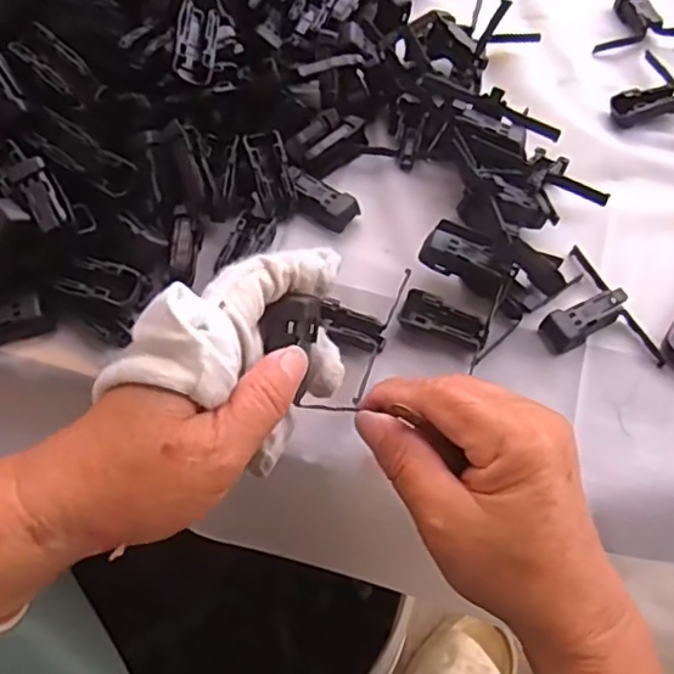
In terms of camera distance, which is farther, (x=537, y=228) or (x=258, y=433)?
(x=537, y=228)

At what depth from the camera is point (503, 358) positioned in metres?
0.37

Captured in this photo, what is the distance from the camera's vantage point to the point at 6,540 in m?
0.24

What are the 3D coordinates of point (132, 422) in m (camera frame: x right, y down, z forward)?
(-0.070, 0.030, 0.243)

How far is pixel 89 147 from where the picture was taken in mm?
381

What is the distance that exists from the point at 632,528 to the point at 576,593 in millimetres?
104

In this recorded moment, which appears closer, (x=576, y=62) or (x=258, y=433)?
(x=258, y=433)

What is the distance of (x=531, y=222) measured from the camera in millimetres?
396

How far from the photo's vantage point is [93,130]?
40.3 cm

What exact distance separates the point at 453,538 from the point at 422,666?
21.36 inches

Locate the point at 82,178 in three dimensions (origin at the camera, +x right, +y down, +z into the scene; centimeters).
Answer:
(-13.3, -8.3, 38.0)

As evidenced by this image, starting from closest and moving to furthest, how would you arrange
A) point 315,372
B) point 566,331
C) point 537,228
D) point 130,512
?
point 130,512, point 315,372, point 566,331, point 537,228

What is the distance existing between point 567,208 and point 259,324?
0.727 ft

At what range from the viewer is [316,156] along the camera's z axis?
1.374 ft

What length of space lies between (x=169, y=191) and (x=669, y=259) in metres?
0.29

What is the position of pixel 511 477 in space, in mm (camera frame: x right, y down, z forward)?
(63, 51, 241)

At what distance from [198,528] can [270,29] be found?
298 mm

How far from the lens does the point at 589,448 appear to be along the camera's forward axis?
344 mm

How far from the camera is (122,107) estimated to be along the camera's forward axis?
393 millimetres

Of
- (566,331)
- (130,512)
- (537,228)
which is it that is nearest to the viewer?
(130,512)

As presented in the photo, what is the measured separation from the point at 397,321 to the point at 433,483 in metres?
0.14

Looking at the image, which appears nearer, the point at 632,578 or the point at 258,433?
the point at 258,433

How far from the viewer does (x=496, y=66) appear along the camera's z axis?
18.20 inches
